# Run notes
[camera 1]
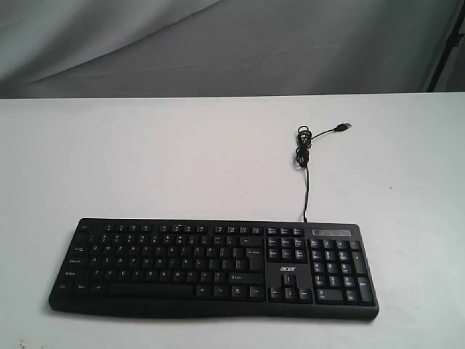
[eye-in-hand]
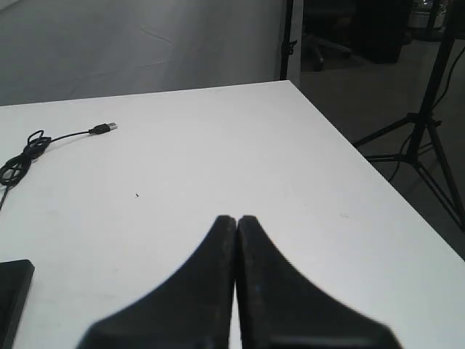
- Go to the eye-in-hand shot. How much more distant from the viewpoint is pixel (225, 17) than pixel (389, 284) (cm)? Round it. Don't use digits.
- Sixty-five centimetres.
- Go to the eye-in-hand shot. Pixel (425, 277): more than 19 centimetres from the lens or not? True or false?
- True.
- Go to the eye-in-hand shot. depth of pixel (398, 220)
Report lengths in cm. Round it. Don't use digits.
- Thirty-seven centimetres.
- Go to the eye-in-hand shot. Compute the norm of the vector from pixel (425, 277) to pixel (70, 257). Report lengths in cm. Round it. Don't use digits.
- Thirty-two centimetres.
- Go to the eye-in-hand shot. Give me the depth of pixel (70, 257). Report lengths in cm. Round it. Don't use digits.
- Thirty-three centimetres.
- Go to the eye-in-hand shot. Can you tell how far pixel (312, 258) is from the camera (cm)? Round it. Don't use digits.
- Thirty-three centimetres.
